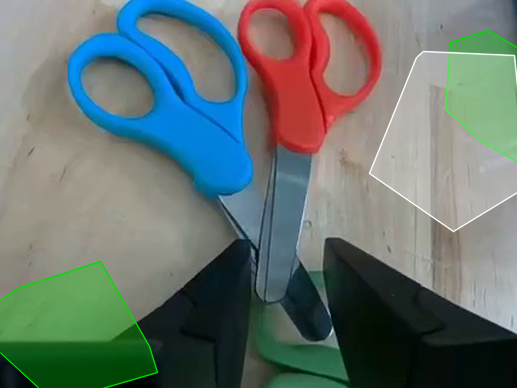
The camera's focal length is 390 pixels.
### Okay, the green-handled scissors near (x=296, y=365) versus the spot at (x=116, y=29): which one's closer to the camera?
green-handled scissors near (x=296, y=365)

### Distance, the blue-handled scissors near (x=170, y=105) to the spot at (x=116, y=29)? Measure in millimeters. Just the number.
40

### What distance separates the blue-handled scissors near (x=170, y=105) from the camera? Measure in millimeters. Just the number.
122

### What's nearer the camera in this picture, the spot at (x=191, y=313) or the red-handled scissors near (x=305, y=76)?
spot at (x=191, y=313)

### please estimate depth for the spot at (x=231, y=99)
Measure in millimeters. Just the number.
130

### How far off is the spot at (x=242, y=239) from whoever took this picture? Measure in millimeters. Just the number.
107

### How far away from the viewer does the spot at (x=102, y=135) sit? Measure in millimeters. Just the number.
122

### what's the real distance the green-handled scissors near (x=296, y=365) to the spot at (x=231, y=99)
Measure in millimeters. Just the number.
83

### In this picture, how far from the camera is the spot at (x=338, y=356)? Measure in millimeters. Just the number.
110

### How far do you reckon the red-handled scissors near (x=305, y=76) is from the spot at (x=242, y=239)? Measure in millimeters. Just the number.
65

